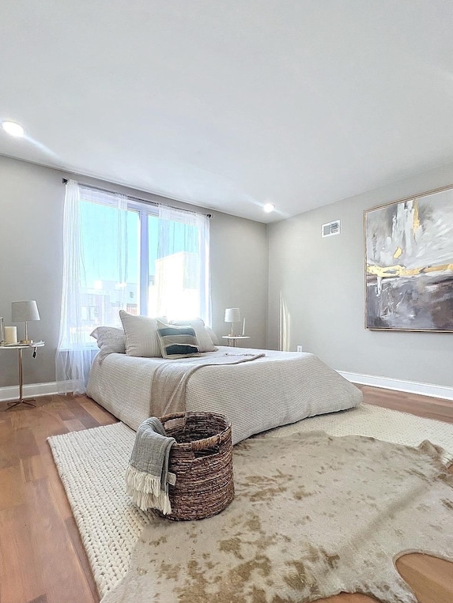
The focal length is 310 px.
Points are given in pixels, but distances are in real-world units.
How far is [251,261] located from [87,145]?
3043mm

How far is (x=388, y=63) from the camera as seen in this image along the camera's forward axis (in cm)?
204

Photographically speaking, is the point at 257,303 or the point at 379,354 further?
the point at 257,303

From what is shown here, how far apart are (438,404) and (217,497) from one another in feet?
9.17

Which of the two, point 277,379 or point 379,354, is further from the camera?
point 379,354

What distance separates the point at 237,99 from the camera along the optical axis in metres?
2.38

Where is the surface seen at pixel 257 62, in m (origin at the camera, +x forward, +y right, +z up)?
(2.04, 0.20, 1.57)

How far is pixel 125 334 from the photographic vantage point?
3332 millimetres

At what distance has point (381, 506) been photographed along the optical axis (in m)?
1.34

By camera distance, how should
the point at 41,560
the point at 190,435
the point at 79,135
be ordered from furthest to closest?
the point at 79,135, the point at 190,435, the point at 41,560

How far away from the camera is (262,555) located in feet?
3.45

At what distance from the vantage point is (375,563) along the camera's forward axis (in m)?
1.04

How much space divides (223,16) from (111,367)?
2.78 metres

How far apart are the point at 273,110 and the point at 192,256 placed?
2359 millimetres

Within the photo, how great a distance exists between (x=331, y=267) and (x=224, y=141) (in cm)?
243

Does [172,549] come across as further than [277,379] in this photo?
No

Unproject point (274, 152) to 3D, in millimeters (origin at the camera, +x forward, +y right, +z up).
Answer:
(3171, 492, 1513)

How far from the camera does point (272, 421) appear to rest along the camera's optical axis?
7.22ft

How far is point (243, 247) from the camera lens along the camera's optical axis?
17.2ft

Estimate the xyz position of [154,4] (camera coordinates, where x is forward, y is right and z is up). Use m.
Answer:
(1.68, -0.39, 1.60)

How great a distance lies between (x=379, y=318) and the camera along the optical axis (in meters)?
3.89

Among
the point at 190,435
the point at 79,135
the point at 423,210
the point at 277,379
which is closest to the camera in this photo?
the point at 190,435

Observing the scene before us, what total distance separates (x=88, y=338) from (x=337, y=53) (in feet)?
11.3
